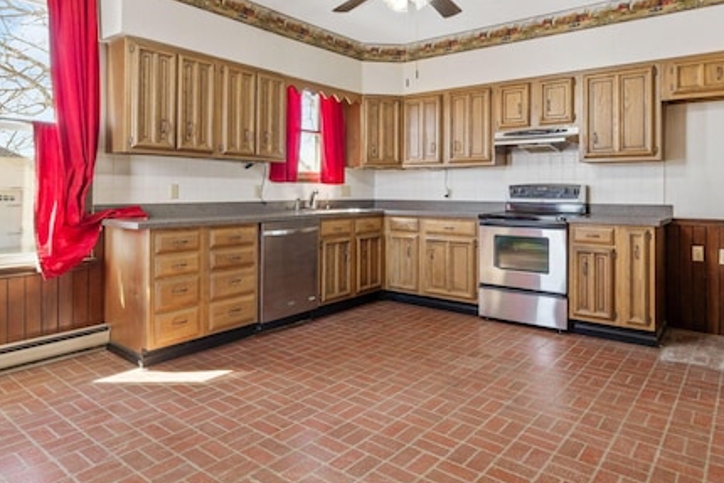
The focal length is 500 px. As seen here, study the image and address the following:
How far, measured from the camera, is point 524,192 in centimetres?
489

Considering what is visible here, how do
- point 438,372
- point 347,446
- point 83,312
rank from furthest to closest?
point 83,312
point 438,372
point 347,446

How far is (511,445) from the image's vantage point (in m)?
2.35

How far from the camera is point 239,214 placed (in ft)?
15.5

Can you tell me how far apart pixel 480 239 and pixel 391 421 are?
2.40 m

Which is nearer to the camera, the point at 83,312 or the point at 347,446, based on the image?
the point at 347,446

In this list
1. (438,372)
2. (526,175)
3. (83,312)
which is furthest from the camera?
(526,175)

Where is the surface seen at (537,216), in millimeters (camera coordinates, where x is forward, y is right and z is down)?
(4360, 1588, -230)

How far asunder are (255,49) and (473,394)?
11.4ft

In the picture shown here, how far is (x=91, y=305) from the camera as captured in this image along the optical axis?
13.0ft

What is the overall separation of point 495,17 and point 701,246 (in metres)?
2.77

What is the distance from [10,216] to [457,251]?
3.56m

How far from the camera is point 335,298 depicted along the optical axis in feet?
16.3

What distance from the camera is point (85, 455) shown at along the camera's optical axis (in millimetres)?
2439

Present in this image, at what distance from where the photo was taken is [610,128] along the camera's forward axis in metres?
4.15

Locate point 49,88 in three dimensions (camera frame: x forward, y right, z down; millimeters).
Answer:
(3727, -2187, -1093)

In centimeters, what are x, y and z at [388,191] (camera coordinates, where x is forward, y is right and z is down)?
(611, 34, -63)

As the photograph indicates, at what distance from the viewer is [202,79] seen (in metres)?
4.15

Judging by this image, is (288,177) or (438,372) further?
(288,177)

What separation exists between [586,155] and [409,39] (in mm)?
2358

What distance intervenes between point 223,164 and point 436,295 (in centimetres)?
240

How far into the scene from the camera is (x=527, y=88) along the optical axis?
4.67 meters

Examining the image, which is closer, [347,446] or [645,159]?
[347,446]
